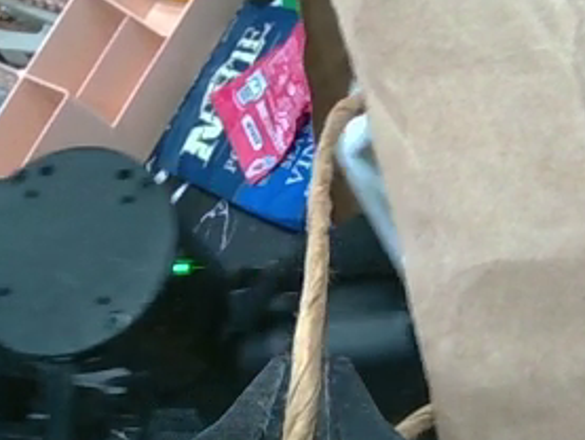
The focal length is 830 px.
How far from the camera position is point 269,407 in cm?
11.0

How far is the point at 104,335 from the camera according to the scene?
0.636 feet

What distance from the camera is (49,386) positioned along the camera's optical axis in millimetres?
265

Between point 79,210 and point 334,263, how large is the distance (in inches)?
3.42

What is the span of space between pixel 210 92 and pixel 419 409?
0.428 m

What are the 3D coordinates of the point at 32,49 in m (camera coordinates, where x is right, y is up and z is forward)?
(-0.221, 0.144, 0.736)

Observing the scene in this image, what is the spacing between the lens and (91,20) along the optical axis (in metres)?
0.642

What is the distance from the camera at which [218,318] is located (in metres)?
0.228

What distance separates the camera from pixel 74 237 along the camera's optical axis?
20.7 centimetres

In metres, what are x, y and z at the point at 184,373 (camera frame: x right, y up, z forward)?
(-0.029, -0.042, 0.228)

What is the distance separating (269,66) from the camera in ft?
1.963

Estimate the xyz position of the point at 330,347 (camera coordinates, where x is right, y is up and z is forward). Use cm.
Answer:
(1.2, -3.9, 25.2)

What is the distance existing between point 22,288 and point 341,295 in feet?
0.320

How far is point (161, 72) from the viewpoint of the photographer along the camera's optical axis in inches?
25.24

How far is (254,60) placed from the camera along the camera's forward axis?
0.618 metres
